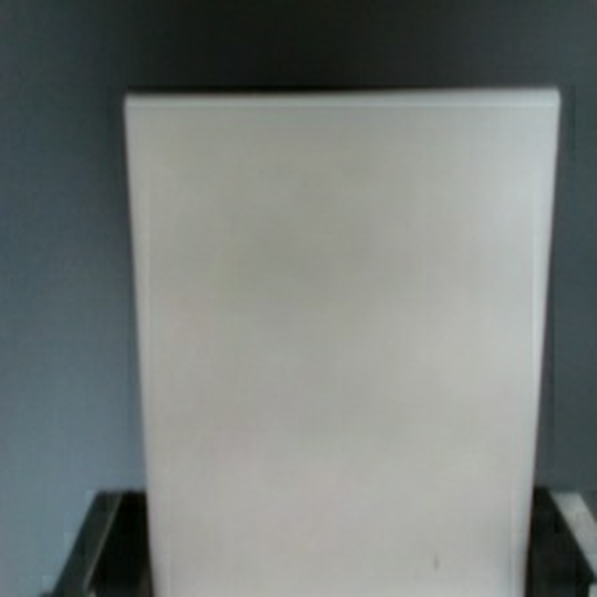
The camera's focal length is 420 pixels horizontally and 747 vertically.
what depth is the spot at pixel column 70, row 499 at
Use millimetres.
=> about 133 millimetres
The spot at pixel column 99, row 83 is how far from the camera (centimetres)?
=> about 11.7 centimetres
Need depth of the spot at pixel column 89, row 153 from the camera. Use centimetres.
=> about 12.0 centimetres
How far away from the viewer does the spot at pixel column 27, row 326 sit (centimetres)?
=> about 12.6 centimetres
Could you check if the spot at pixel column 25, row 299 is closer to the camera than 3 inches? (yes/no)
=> no
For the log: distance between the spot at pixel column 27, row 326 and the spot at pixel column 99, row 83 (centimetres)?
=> about 4.7 centimetres
